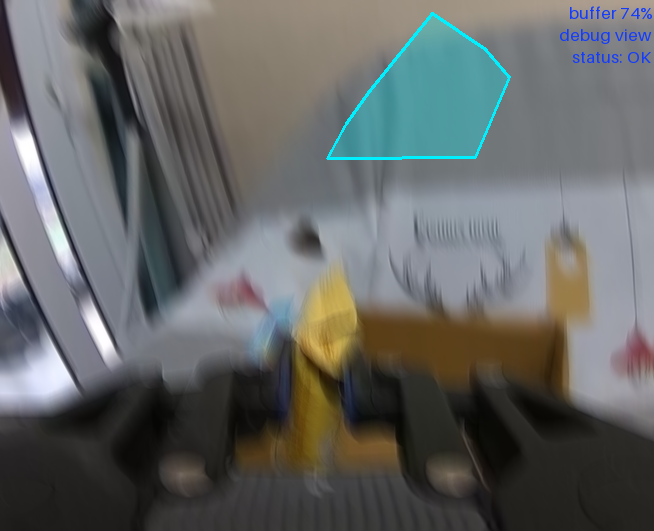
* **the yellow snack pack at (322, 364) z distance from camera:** 11.4 cm
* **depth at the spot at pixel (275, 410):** 9.3 cm
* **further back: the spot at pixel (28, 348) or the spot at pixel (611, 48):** the spot at pixel (28, 348)
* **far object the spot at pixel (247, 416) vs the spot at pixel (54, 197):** the spot at pixel (54, 197)
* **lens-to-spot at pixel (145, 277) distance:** 98.1 cm
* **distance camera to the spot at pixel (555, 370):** 44.2 cm
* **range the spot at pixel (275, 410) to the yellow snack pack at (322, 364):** 2.4 cm
